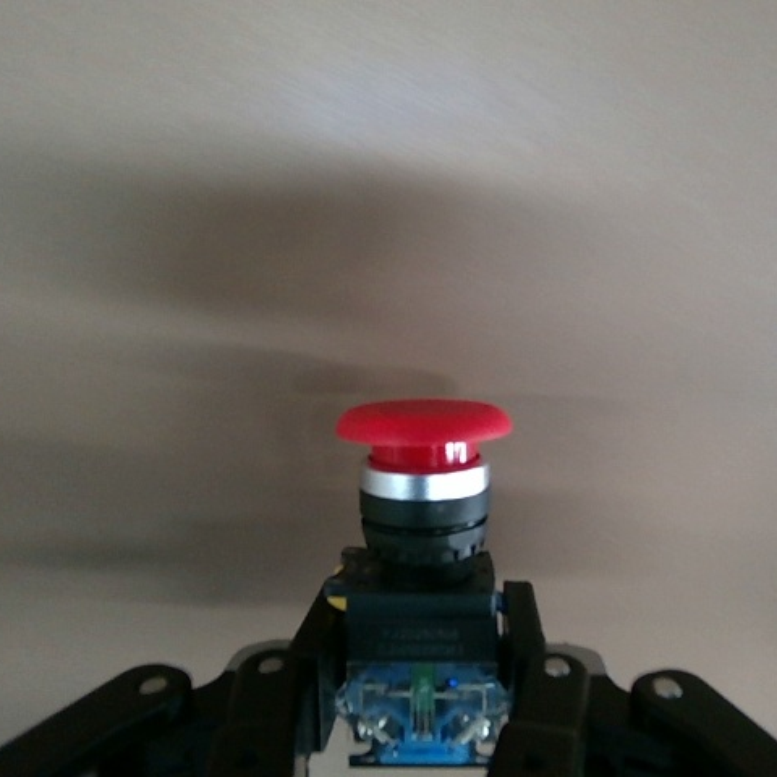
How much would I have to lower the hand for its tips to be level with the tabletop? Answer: 3.1 cm
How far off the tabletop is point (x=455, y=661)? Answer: 5.6 cm
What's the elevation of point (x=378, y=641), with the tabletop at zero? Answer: 5.3 cm
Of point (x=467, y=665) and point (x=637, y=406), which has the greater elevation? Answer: point (x=467, y=665)
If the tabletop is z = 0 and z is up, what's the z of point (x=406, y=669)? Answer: 5.5 cm
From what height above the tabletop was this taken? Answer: 16.6 cm
